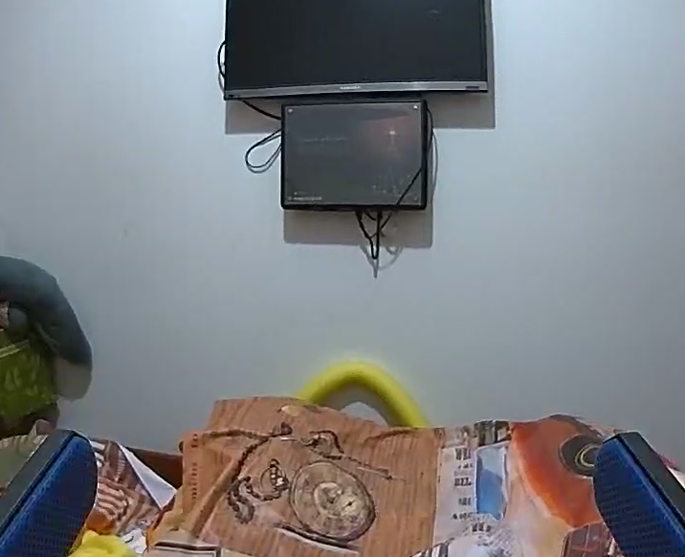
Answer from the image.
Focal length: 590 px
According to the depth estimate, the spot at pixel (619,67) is 5 feet from the camera.
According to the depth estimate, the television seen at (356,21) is 5 feet from the camera.
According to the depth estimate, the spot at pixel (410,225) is 5 feet from the camera.
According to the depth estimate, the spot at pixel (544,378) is 5 feet from the camera.
